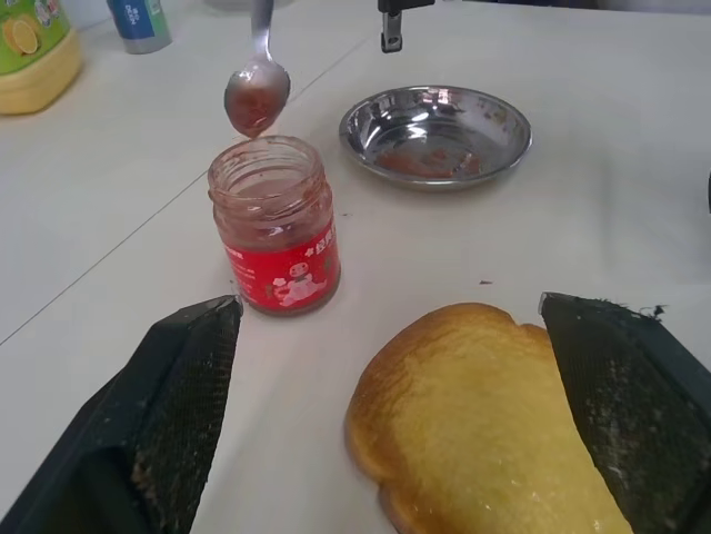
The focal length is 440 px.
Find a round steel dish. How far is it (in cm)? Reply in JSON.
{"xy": [436, 134], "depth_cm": 35.6}
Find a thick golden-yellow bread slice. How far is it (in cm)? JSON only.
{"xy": [489, 428], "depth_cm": 17.1}
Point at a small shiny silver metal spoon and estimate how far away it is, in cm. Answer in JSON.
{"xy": [258, 85], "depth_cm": 18.7}
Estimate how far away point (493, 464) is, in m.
0.161
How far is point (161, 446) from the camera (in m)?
0.062
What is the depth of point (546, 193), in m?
0.300
